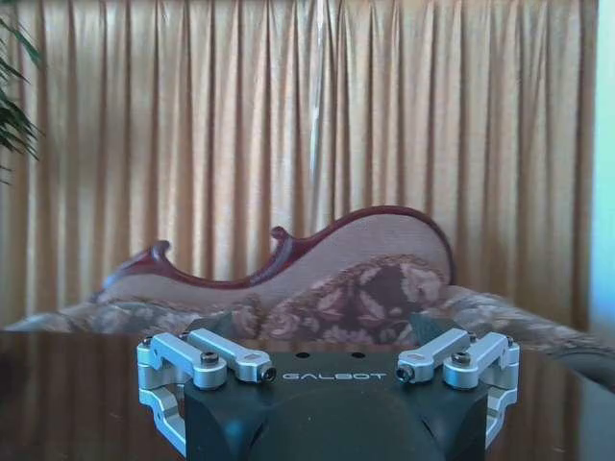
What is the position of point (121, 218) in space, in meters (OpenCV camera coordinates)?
(-1.141, -0.093, 2.356)

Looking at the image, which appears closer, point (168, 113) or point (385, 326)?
point (385, 326)

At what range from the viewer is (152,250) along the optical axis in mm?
1792

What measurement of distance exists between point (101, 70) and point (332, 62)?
1.439m

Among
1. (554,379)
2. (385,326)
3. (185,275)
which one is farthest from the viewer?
(185,275)

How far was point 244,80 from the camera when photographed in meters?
2.294

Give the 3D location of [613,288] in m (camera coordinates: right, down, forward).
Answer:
(1.410, 0.252, 1.690)

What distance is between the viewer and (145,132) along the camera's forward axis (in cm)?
232.7

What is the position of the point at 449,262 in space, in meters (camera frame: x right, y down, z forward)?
(0.666, 0.135, 1.708)

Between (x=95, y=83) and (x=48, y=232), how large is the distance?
0.987 metres

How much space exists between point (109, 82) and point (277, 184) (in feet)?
4.057

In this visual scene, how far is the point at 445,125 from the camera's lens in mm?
2272

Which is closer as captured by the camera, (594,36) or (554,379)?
(554,379)

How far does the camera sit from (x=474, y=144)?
89.06 inches

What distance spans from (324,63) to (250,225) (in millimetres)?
1079

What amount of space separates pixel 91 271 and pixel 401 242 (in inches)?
75.59

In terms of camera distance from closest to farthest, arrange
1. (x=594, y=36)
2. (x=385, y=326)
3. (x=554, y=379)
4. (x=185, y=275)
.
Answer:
(x=554, y=379), (x=385, y=326), (x=185, y=275), (x=594, y=36)

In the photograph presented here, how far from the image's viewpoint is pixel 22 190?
2341 mm

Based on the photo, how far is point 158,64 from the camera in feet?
7.588

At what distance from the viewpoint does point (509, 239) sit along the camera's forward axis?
2.238 m

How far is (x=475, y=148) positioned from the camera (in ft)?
7.422

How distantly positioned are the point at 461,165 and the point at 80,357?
2247 mm

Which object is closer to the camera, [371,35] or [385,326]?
[385,326]
